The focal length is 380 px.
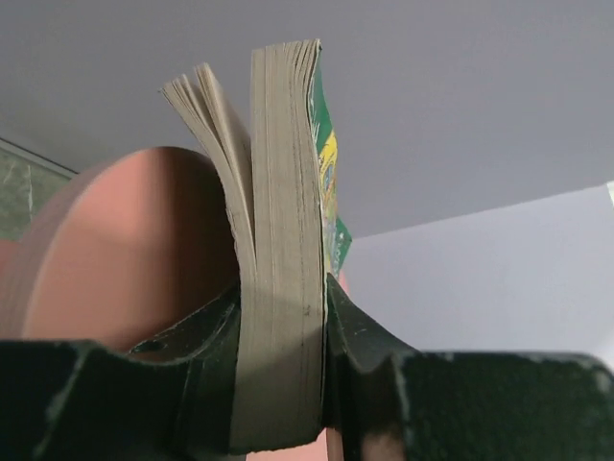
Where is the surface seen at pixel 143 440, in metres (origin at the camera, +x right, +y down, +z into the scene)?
(-0.021, 0.026, 0.047)

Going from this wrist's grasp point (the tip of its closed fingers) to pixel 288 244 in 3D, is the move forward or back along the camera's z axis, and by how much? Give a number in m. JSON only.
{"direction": "back", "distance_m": 0.044}

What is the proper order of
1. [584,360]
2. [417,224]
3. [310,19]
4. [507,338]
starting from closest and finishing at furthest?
[584,360], [310,19], [507,338], [417,224]

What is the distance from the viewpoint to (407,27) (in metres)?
0.386

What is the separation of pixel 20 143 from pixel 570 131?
81.6 centimetres

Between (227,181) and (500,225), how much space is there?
89.3cm

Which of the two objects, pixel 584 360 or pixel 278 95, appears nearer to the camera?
pixel 584 360

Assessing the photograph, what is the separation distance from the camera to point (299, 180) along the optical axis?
11.1cm

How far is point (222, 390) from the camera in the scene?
74 millimetres

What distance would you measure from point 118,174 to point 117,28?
1.007 ft

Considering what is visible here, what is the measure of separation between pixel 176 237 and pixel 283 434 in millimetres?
72

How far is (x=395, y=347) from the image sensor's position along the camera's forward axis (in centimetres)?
7.6

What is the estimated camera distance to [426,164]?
65.7 centimetres

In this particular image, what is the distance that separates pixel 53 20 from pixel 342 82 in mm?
292

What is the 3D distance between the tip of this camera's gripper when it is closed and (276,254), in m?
0.045

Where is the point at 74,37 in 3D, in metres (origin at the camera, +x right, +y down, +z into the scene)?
(-0.215, -0.181, 0.344)

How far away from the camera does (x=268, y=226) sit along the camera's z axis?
0.107m

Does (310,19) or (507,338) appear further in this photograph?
(507,338)

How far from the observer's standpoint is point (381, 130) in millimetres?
544

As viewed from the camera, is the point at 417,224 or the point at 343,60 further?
the point at 417,224

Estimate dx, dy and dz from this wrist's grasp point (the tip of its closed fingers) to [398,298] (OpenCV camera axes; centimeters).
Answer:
(22.7, 13.7, 74.2)

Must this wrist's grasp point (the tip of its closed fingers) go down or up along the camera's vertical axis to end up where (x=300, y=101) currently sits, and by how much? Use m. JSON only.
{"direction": "up", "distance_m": 0.059}

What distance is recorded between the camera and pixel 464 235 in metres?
0.885

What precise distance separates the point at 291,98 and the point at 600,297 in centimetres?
92.6

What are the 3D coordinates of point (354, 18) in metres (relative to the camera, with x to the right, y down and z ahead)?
(0.048, -0.211, 0.367)

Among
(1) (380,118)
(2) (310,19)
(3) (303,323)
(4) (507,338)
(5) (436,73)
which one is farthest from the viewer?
(4) (507,338)

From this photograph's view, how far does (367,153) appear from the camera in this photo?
0.598 metres
